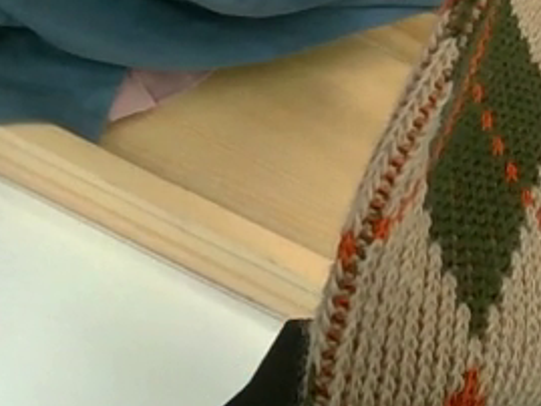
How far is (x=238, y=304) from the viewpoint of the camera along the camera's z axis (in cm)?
43.2

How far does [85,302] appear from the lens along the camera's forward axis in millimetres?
420

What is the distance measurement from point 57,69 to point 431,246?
39.8cm

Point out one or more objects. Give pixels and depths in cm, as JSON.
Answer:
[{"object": "argyle sock", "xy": [529, 199], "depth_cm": 8.9}]

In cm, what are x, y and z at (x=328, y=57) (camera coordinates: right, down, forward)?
(4.0, -9.9, 54.3)

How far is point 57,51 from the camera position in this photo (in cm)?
44.7

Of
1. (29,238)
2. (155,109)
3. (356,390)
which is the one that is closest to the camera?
(356,390)

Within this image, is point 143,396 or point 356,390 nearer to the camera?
point 356,390

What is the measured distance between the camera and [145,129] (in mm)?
485

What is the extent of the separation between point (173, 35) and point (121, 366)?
18.5 centimetres

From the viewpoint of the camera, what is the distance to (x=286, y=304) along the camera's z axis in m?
0.416

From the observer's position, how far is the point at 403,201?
0.264 feet

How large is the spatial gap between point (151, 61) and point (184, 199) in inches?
3.72

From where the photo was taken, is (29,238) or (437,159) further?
(29,238)

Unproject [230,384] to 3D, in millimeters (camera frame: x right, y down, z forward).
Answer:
(-21, 94, 405)

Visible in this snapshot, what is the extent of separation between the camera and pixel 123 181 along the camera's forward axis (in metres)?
0.408

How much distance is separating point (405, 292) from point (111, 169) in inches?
13.60

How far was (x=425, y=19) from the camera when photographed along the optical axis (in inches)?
20.56
